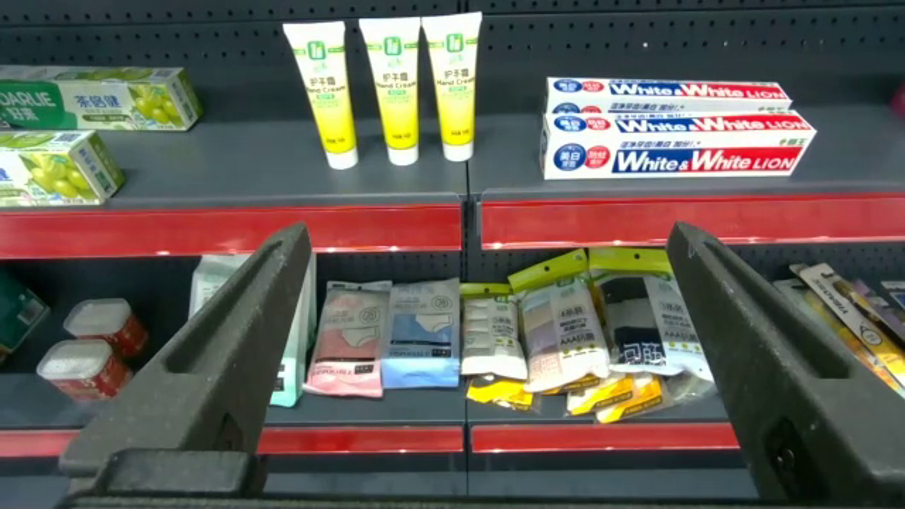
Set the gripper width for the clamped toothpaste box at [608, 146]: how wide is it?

5.0 cm.

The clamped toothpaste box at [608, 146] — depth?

37.2 cm.

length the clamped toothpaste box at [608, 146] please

21.9 cm.

